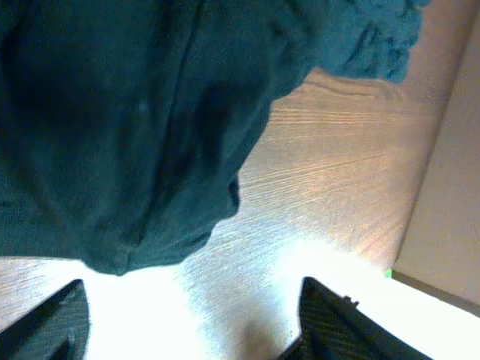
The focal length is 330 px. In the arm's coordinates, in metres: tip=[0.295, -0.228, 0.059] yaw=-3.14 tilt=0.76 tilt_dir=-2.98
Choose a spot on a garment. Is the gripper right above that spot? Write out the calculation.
Garment: at (71, 110)
Where the gripper would land: (131, 250)
Error right in the picture: about -0.015 m
Error up in the picture: about 0.051 m
Picture right, in the arm's axes = (cos(yaw), sin(yaw)) = (cos(-3.14), sin(-3.14)) = (-1.000, -0.002)
Picture up, in the arm's axes = (-sin(yaw), cos(yaw)) = (0.002, -1.000)
Move = error right * picture right + error up * picture up = -0.015 * (-1.000, -0.002) + 0.051 * (0.002, -1.000) = (0.015, -0.051) m
Target = tip + move = (0.295, -0.228) + (0.015, -0.051) = (0.310, -0.279) m
Distance to move = sqrt(0.015^2 + (-0.051)^2) = 0.053 m
Lined up (within 0.02 m)? 0.053 >= 0.02, so no
